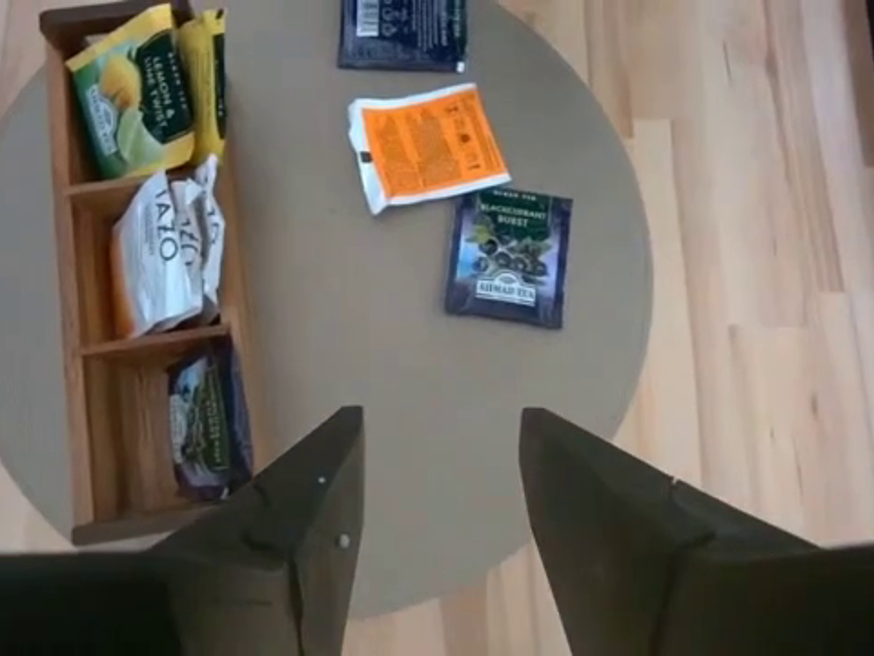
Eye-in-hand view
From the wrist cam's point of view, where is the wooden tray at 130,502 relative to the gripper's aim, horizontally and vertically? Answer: Left: 13.8 cm and down: 12.1 cm
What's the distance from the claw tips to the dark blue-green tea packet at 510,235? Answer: 23.2 cm
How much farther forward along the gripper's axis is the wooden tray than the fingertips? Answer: 14.0 cm
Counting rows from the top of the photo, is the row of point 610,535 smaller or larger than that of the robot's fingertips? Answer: Larger
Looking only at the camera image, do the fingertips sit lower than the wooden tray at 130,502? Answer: No
